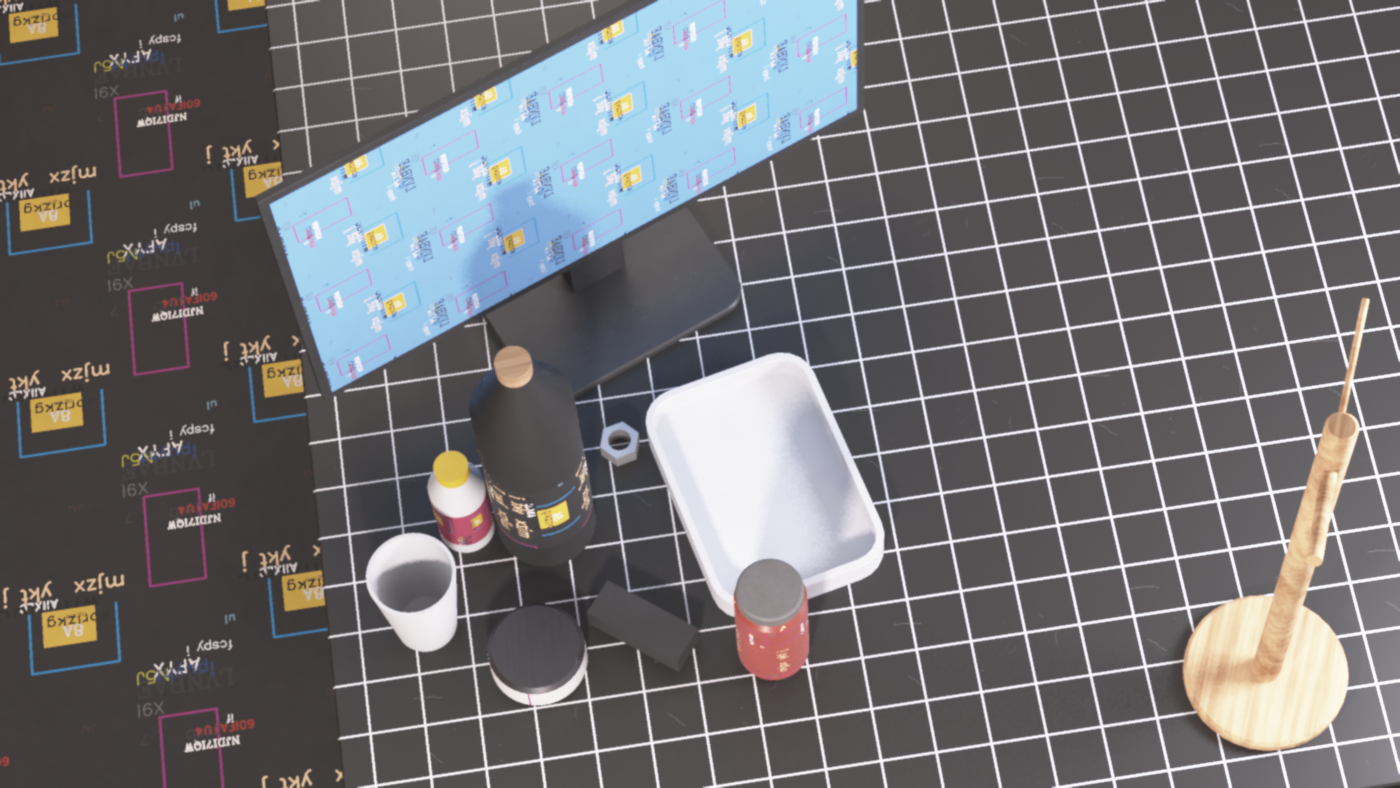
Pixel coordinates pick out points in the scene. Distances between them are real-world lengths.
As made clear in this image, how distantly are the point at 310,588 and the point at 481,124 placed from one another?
127.7 centimetres

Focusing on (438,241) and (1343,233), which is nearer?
(438,241)

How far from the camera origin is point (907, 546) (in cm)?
277.6

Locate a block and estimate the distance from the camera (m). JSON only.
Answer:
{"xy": [643, 625], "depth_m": 2.726}

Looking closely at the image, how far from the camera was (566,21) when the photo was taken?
119.79 inches

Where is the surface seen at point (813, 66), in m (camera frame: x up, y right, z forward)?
(0.290, 0.101, 2.777)

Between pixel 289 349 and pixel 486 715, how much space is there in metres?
1.23

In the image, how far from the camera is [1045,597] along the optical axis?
2.75 metres

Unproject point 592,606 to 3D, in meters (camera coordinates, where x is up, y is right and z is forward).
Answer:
(-0.186, -0.094, 2.736)

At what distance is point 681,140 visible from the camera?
2755 millimetres

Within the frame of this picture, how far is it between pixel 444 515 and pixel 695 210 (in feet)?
1.35

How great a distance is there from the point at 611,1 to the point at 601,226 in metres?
0.34

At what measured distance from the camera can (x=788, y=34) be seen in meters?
2.71

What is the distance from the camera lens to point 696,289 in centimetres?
289.1

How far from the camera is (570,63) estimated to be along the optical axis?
8.384 feet

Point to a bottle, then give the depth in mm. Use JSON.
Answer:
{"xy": [460, 503], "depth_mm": 2710}

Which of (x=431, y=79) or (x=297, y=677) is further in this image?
(x=297, y=677)

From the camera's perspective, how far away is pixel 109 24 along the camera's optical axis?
4.09 m

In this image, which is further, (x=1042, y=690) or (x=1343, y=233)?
(x=1343, y=233)
